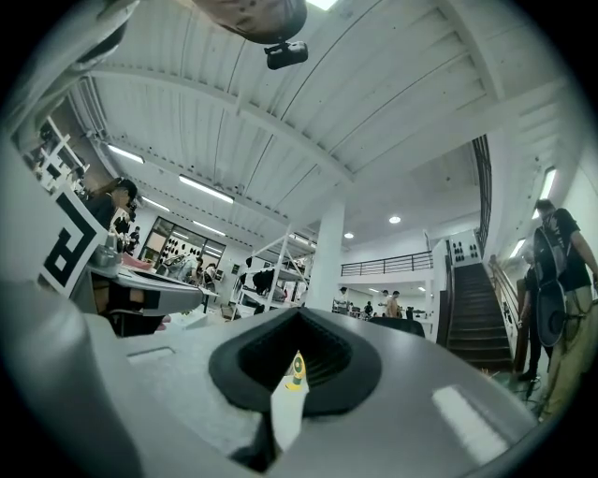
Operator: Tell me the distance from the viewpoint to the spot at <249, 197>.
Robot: 8.4 ft
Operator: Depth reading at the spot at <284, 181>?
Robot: 6.9 ft
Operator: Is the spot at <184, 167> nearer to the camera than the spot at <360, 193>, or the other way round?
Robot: the spot at <360, 193>
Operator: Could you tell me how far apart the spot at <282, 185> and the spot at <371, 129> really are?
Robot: 4.9 ft
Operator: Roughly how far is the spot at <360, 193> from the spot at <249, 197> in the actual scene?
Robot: 6.4 ft
